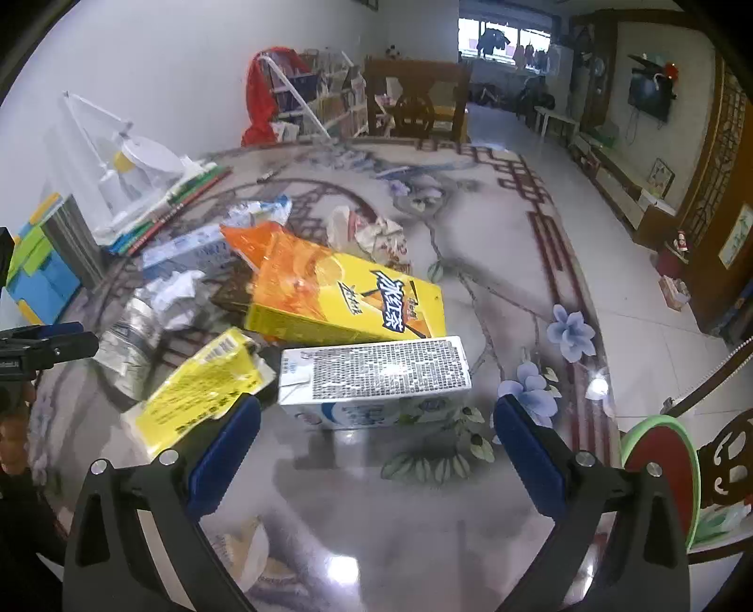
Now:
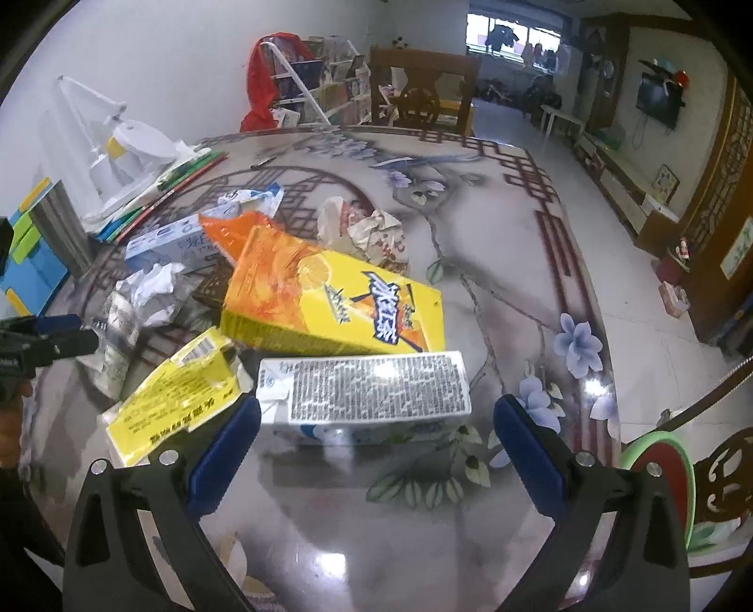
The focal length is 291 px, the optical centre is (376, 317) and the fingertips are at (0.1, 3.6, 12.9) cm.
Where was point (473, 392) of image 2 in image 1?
[474, 375]
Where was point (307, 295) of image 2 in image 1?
[324, 291]
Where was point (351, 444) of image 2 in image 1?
[366, 426]
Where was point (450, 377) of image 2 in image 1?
[451, 358]
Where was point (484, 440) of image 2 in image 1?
[486, 419]
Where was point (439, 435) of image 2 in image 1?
[444, 414]
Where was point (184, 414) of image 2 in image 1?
[210, 404]
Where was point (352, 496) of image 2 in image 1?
[368, 474]
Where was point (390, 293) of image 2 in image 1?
[395, 289]
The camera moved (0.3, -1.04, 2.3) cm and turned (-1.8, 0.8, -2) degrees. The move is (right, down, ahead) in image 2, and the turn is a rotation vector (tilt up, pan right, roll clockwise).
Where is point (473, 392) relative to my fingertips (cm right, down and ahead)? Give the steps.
Match in image 1: (474, 375)
Lens distortion: small
Corrected for the turn = (474, 375) rotated by (1.8, -0.8, 2) degrees = (467, 369)
Shift in y = 369 - 392 = -23 px
Pixels from centre = 369 - 317 = 52 px
Depth = (focal length · move down - pixels from centre · move ahead) / shift = (291 · (-1.04) - 52 · 2.3) / (-23) = (-302.64 - 119.6) / (-23) = -422.24 / (-23) = 18.4 cm
Right of the camera ≈ 6.6 cm
Down from the camera ≈ 5.1 cm
Offset = (right, down, depth) - fingertips = (6.6, 5.1, 18.4) - (0.1, 3.6, 12.9) = (6.5, 1.5, 5.5) cm
Between the fingers? no
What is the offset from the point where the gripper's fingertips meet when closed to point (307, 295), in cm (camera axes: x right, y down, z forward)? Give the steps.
Match in image 1: (324, 291)
Lens distortion: small
Corrected for the turn = (324, 291) rotated by (1.8, -0.8, 2) degrees = (321, 280)
Shift in y = 280 - 295 = -15 px
Pixels from centre = 280 - 317 = -37 px
Depth = (focal length · move down - pixels from centre · move ahead) / shift = (291 · (-1.04) - (-37) · 2.3) / (-15) = (-302.64 - (-85.1)) / (-15) = -217.54 / (-15) = 14.5 cm
Right of the camera = (x - centre x) · depth / focal length = (307 - 376) · 14.5 / 291 = -3.4 cm
Down from the camera = (y - centre y) · depth / focal length = (295 - 317) · 14.5 / 291 = -1.1 cm
Offset = (right, down, depth) - fingertips = (-3.4, -1.1, 14.5) - (0.1, 3.6, 12.9) = (-3.5, -4.7, 1.6) cm
Between the fingers? no
